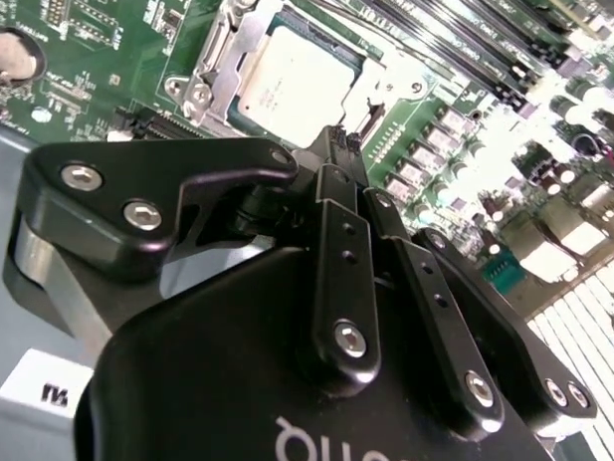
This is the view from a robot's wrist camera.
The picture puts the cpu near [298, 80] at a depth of 0.170 metres.
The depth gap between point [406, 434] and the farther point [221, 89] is 0.107 metres.
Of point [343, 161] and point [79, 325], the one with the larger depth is point [343, 161].
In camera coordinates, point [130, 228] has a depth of 0.070 metres.
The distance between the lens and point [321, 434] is 0.060 metres.
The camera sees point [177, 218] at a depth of 0.078 metres.
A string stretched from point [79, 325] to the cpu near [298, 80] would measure 0.134 metres.
